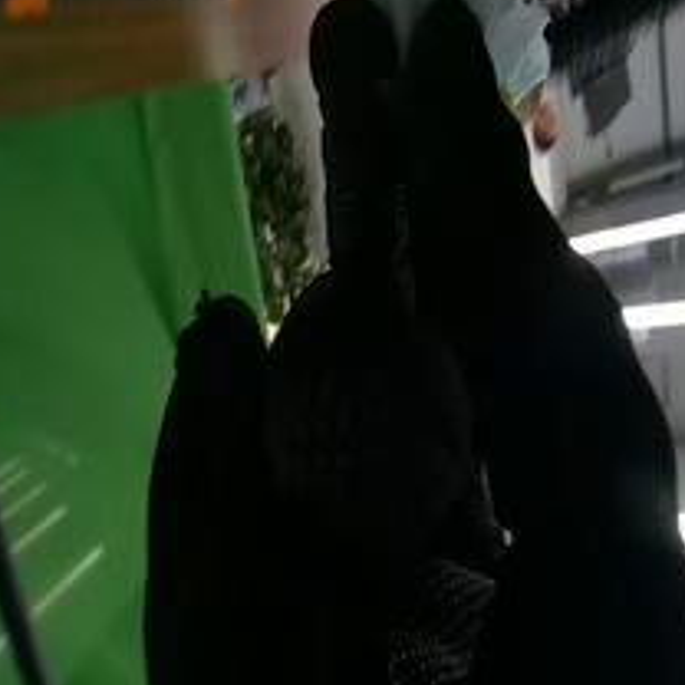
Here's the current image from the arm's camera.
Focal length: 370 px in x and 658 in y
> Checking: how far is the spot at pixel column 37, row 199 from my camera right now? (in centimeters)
100.2 cm
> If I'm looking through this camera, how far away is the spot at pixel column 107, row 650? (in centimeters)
114.8 cm
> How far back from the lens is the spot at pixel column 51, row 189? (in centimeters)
102.1 cm
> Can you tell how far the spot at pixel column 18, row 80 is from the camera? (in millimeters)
297 mm
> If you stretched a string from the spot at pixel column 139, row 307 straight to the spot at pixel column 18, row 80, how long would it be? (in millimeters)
966 mm
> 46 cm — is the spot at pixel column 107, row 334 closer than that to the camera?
no
